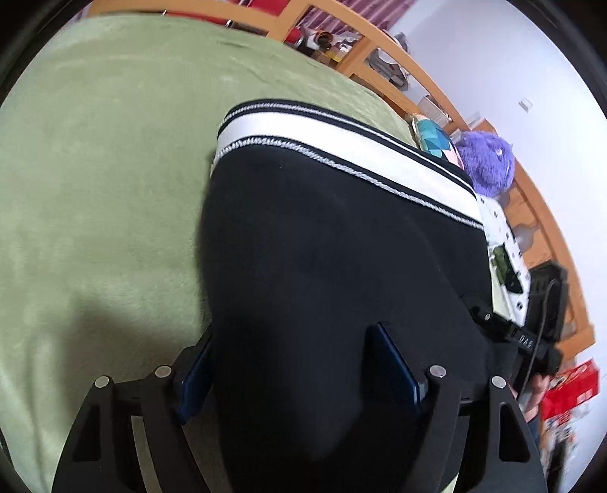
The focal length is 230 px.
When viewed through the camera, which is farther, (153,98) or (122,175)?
(153,98)

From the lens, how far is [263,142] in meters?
0.124

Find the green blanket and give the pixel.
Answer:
(95, 189)

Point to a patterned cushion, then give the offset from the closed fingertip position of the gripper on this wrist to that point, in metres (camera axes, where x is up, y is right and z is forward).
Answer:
(436, 140), offset (0.495, 0.503, 0.546)

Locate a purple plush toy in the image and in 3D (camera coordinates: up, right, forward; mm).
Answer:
(489, 162), at (462, 865, 736)

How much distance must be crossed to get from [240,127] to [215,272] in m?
0.094

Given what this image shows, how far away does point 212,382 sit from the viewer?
0.082 metres

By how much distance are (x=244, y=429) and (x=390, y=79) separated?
84.63 inches

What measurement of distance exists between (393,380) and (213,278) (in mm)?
87

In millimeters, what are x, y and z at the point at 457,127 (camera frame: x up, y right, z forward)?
(698, 803, 847)

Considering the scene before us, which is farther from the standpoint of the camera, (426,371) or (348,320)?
(348,320)

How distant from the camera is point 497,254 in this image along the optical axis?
2.028ft

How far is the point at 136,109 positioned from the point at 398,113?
1.019 m

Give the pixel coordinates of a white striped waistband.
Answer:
(341, 151)

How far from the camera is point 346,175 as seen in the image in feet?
0.479

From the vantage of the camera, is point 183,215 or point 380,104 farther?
point 380,104

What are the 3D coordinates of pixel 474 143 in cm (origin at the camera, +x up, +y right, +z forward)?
(58.0, 83.4, 78.4)

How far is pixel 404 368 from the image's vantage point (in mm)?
70

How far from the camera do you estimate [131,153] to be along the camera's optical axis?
121 millimetres

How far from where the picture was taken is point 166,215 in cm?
12.0

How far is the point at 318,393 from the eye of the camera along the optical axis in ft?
0.256
